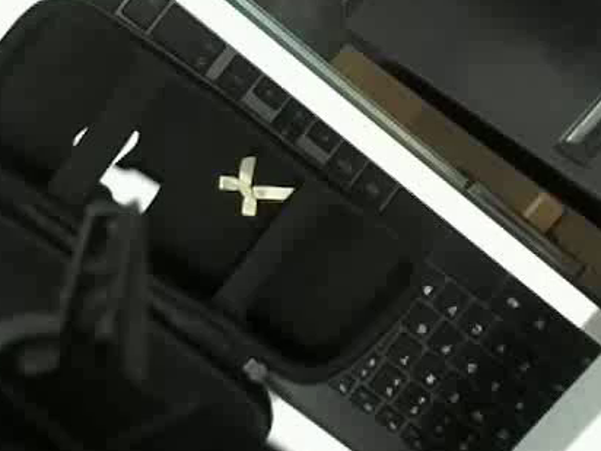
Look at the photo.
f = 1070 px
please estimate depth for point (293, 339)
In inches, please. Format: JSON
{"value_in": 22.2}

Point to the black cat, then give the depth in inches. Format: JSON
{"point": null, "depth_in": null}

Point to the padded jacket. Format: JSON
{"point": null}

